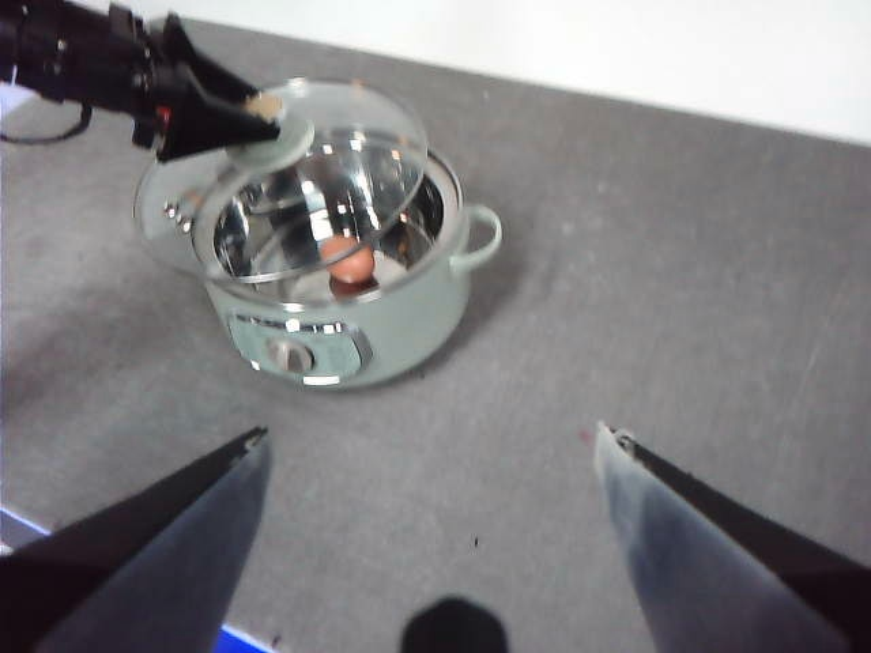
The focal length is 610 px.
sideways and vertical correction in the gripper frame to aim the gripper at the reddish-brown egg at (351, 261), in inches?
3.2 inches to the left and 2.8 inches down
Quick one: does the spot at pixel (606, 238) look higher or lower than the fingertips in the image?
higher
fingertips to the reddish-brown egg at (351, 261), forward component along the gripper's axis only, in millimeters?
about 409 millimeters
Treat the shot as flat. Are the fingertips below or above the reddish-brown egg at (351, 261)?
below
